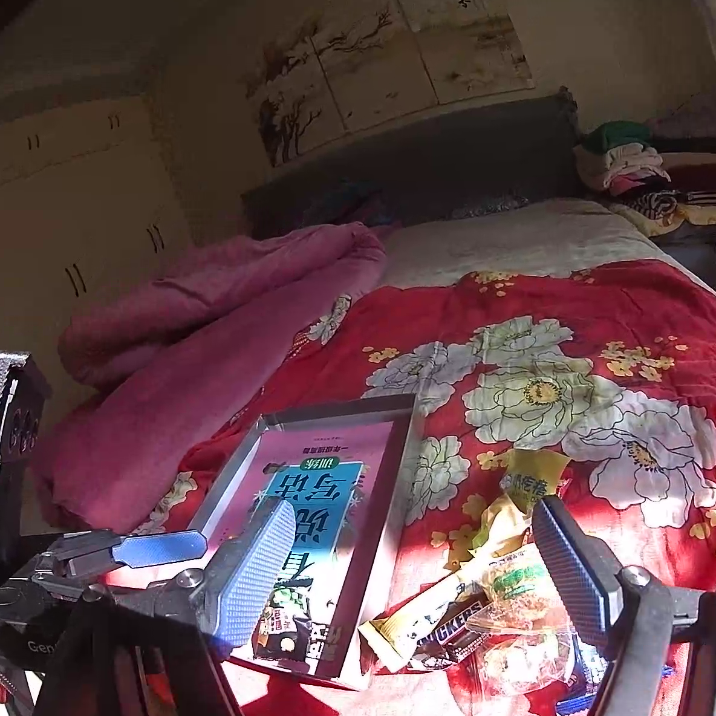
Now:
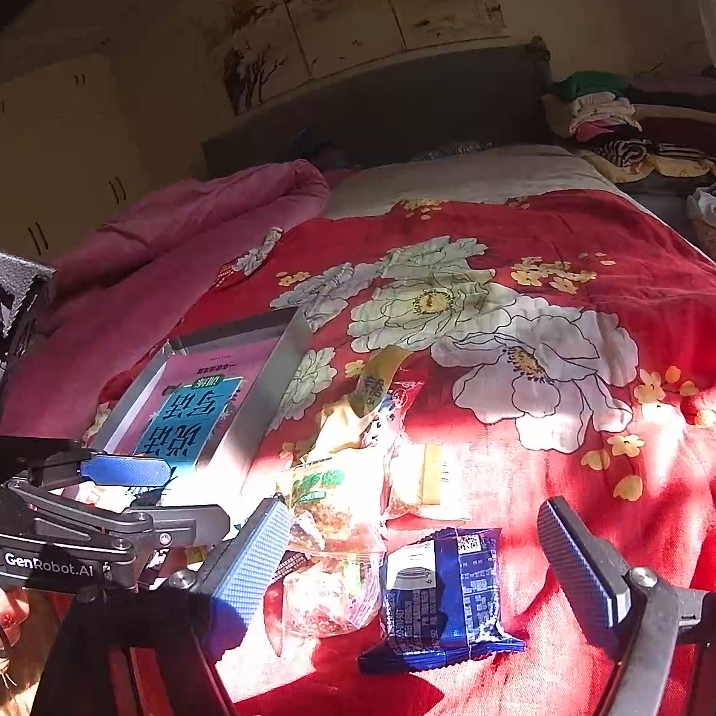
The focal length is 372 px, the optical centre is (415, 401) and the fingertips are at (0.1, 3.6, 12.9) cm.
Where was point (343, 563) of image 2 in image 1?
[543, 636]
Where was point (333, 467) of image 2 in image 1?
[531, 563]
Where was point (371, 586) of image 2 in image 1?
[568, 650]
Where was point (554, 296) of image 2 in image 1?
[648, 388]
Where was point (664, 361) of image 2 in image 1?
out of view
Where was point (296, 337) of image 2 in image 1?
[416, 425]
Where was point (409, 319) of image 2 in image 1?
[525, 410]
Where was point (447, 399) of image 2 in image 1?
[585, 491]
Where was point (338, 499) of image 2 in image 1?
[539, 588]
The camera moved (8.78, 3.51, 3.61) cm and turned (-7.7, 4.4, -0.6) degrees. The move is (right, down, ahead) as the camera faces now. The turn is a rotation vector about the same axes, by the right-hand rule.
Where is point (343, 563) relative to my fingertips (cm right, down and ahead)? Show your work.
Match in image 1: (543, 636)
Lens distortion: too large to triangulate
Depth ≈ 15.3 cm
Right of the camera ≈ -3.2 cm
Down from the camera ≈ 7.3 cm
Offset = (right, down, depth) − fingertips = (-3.2, 7.3, 15.3) − (0.1, 3.6, 12.9) = (-3.3, 3.7, 2.4) cm
Between the fingers? no
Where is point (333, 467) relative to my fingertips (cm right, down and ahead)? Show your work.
Match in image 1: (531, 563)
Lens distortion: too large to triangulate
Depth ≈ 17.0 cm
Right of the camera ≈ -3.9 cm
Down from the camera ≈ 3.1 cm
Offset = (right, down, depth) − fingertips = (-3.9, 3.1, 17.0) − (0.1, 3.6, 12.9) = (-4.0, -0.5, 4.1) cm
Between the fingers? no
